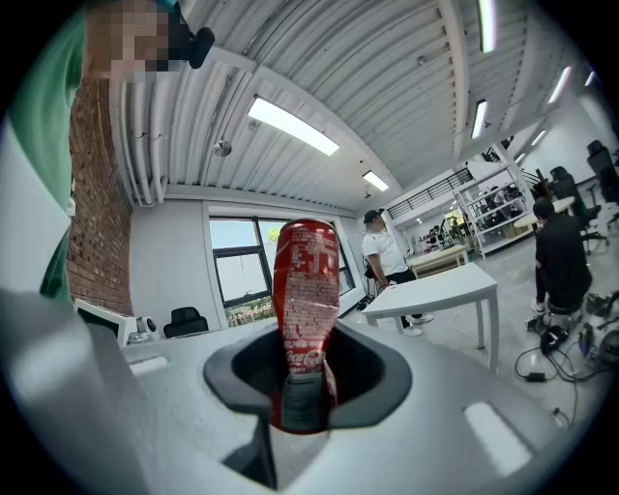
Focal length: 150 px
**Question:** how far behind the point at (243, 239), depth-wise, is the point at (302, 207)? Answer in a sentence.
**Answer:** How much farther the point at (302, 207) is than the point at (243, 239) from the camera: 0.76 m.

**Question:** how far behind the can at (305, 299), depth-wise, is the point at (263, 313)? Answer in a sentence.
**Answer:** How much farther the point at (263, 313) is than the can at (305, 299) from the camera: 2.23 m.

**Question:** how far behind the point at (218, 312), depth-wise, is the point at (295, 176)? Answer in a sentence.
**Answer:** How much farther the point at (295, 176) is than the point at (218, 312) from the camera: 0.86 m.

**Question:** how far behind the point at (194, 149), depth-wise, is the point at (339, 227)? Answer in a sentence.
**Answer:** How much farther the point at (339, 227) is than the point at (194, 149) from the camera: 3.13 m.

